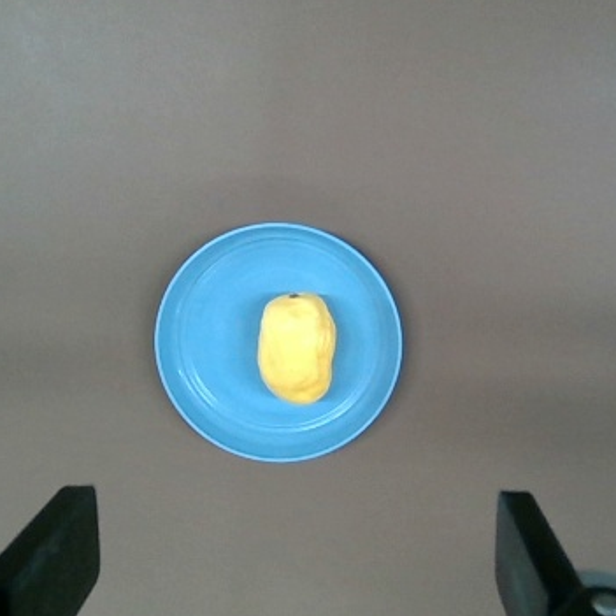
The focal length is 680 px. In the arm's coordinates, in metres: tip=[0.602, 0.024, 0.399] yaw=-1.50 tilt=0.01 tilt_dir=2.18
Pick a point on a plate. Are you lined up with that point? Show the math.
Plate: pixel (206, 339)
Where the gripper would land: (336, 273)
Gap right in the picture ≈ -0.108 m
Gap up in the picture ≈ -0.054 m
Picture right, in the arm's axes = (cos(yaw), sin(yaw)) = (cos(-1.50), sin(-1.50)) = (0.071, -0.997)
Picture up, in the arm's axes = (-sin(yaw), cos(yaw)) = (0.997, 0.071)
Move = gap right * picture right + gap up * picture up = -0.108 * (0.071, -0.997) + (-0.054) * (0.997, 0.071) = (-0.062, 0.104) m
New position = tip + move = (0.602, 0.024) + (-0.062, 0.104) = (0.540, 0.128) m
Length of the move = sqrt((-0.062)^2 + 0.104^2) = 0.121 m
Lined up (within 0.02 m)? 0.121 >= 0.02, so no
